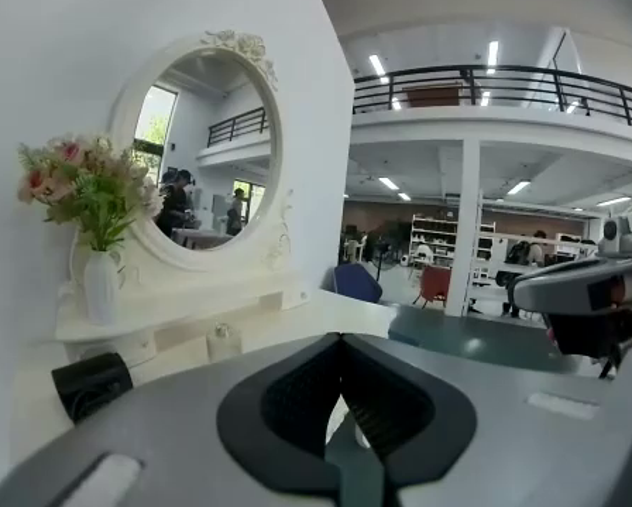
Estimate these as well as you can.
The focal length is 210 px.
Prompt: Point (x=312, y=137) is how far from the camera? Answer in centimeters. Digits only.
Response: 84.9

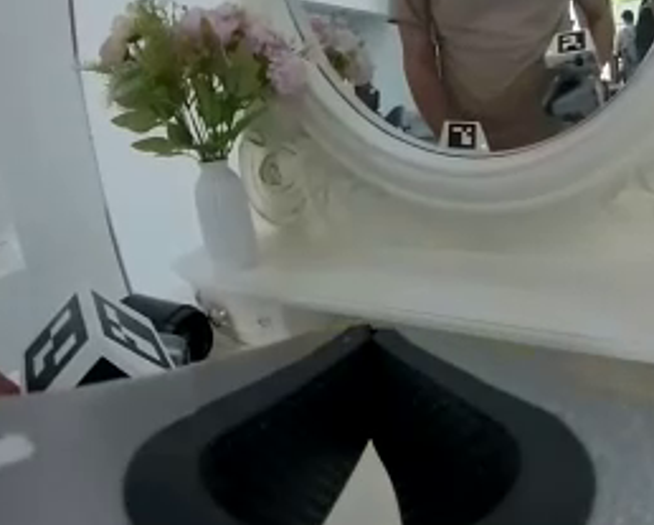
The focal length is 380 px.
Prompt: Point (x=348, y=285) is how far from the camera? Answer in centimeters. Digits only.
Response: 38.7

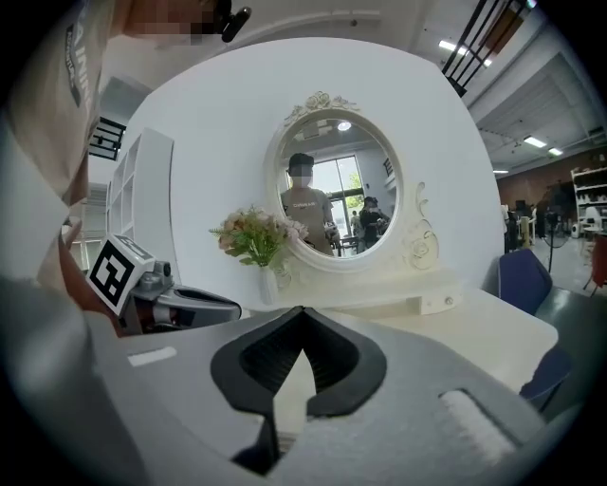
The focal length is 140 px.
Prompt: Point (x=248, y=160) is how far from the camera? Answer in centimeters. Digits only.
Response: 54.4

